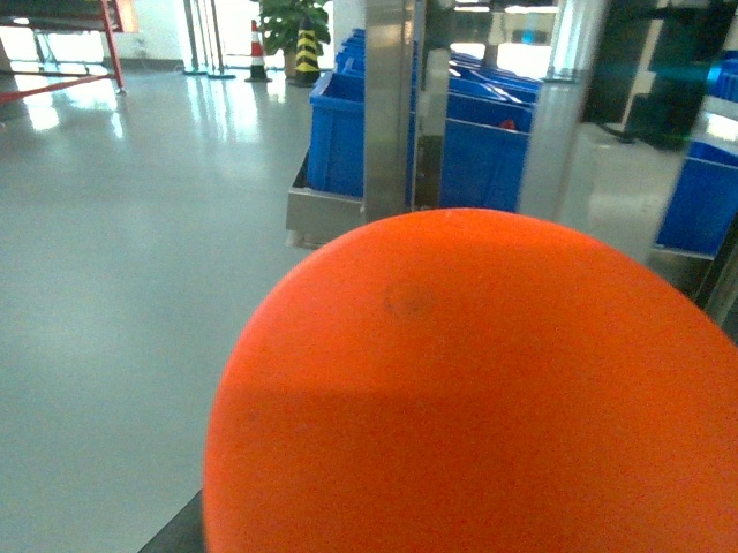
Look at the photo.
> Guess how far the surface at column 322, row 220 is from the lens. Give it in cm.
82.4 cm
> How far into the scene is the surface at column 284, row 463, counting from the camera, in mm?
61 mm
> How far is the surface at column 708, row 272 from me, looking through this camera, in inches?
32.0 in
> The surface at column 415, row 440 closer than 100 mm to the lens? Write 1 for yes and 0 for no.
1
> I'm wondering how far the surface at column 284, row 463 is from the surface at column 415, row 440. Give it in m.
0.018 m
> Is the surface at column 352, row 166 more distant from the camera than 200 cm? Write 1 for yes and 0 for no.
0
